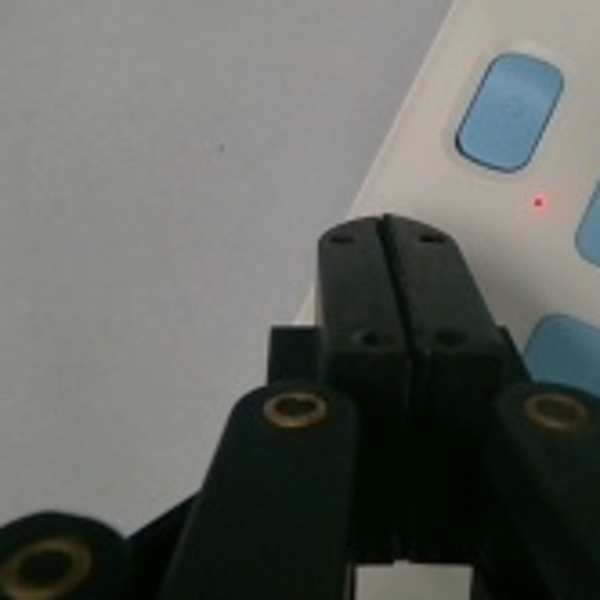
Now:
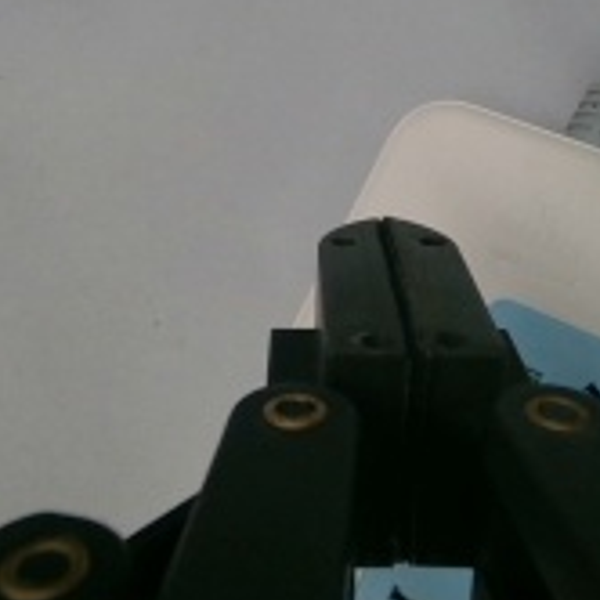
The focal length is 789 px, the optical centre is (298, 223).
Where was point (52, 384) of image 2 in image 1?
[96, 223]
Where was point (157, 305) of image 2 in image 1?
[218, 128]
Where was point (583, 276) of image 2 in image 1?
out of view
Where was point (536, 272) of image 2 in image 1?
out of view
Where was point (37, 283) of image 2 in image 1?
[76, 114]
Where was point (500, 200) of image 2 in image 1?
out of view
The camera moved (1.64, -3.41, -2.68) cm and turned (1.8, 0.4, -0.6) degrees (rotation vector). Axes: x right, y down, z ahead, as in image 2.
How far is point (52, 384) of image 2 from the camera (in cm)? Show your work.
Match in image 1: (96, 223)
Lens distortion: small
Without the rotation = (96, 223) rotated by (-1.8, -0.4, 0.6) degrees = (90, 246)
Disparity in y = 246 - 384 = -138 px
Pixels from centre = 246 - 223 = 23 px
Depth = (focal length * move down - pixels from centre * move ahead) / disparity = (789 * (-3.41) - 23 * (-2.68)) / (-138) = (-2690.49 - (-61.64)) / (-138) = -2628.85 / (-138) = 19.0 cm
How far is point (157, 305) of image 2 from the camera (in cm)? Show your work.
Match in image 1: (218, 128)
Lens distortion: small
Without the rotation = (218, 128) rotated by (-1.8, -0.4, 0.6) degrees = (214, 152)
Disparity in y = 152 - 305 = -153 px
Pixels from centre = 152 - 223 = -71 px
Depth = (focal length * move down - pixels from centre * move ahead) / disparity = (789 * (-3.41) - (-71) * (-2.68)) / (-153) = (-2690.49 - 190.28) / (-153) = -2880.77 / (-153) = 18.8 cm
